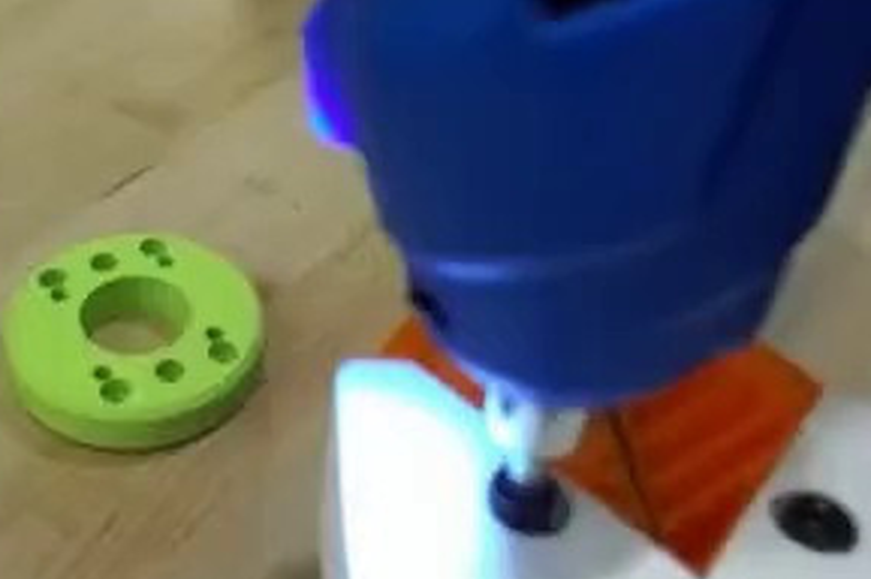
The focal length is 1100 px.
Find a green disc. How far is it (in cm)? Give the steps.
Location: (134, 327)
Opposite edges: (4, 342), (260, 342)
Apparent span = 260 - 4 = 256 px
True span ≈ 8.6 cm
Depth = focal length × true span / apparent span = 1100 × 8.6 / 256 = 37.0 cm
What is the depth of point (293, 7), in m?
0.578
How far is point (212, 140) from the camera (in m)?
0.487
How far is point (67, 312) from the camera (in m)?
0.377
